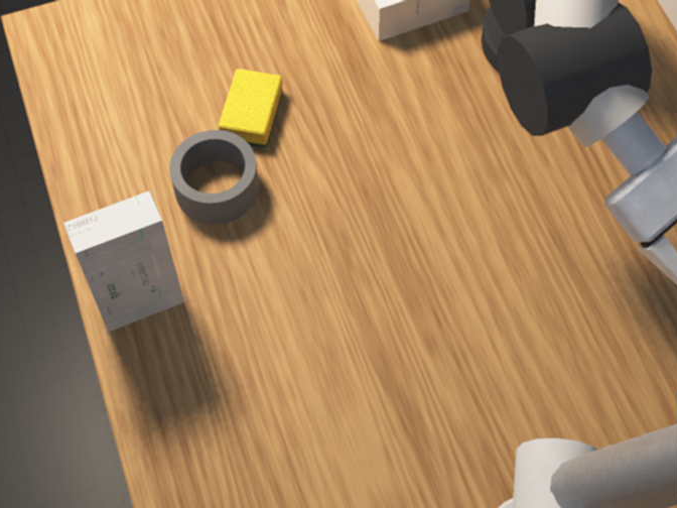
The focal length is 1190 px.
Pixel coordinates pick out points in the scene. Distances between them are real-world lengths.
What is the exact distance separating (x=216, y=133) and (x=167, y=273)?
0.21 metres

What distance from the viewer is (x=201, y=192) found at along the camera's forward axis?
141.8 centimetres

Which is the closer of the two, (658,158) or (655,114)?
(658,158)

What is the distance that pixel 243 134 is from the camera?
1431mm

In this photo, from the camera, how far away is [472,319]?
4.373 feet

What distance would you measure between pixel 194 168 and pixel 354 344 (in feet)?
0.98

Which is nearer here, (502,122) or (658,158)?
(658,158)

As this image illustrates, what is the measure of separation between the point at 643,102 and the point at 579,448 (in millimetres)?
361

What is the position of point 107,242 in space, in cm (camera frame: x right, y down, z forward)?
(-23.0, -1.2, 117.8)

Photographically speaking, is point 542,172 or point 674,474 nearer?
point 674,474

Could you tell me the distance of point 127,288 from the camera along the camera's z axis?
1268 mm

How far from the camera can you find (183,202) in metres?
1.38

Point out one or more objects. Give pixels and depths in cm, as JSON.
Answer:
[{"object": "box", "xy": [126, 260], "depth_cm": 122.1}, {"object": "sponge", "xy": [252, 106], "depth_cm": 144.0}]

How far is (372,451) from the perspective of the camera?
1.26 m

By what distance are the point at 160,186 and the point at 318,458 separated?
0.39 m

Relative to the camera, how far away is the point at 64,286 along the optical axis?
7.101 feet

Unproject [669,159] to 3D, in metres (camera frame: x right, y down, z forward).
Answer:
(0.331, -0.094, 1.198)

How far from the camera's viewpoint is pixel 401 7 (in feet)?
4.87
